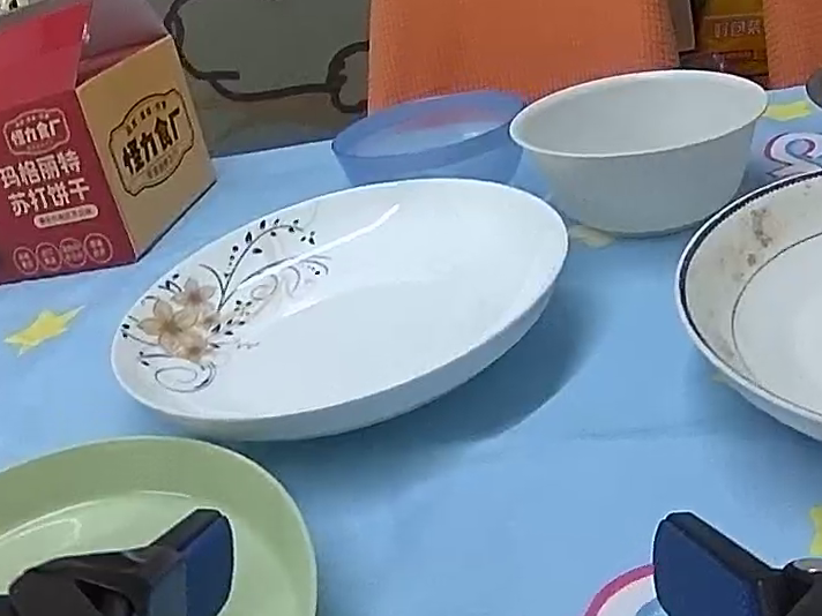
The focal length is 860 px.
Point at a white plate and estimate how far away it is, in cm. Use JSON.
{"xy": [338, 312], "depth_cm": 35.6}
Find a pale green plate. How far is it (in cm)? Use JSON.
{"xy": [114, 494], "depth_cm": 25.9}
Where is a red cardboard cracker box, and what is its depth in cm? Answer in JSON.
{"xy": [37, 144], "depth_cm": 43.9}
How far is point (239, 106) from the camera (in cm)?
166.6
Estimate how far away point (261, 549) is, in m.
0.225
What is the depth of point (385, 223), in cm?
38.0
